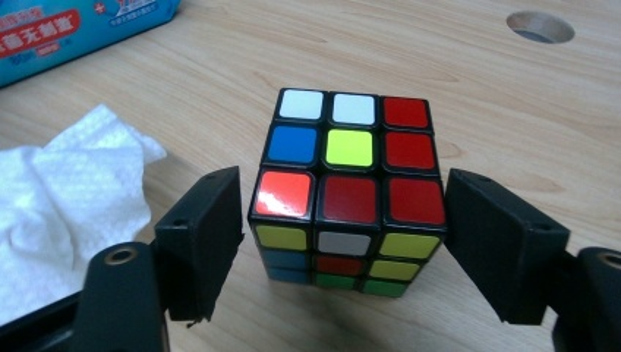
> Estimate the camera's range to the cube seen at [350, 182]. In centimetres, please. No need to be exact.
9
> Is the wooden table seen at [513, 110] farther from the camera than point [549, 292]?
yep
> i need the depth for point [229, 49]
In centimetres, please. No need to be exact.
23
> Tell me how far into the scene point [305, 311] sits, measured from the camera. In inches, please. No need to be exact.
5
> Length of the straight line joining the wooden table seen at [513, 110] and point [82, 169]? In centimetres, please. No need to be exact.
23
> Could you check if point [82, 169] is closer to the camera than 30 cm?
yep
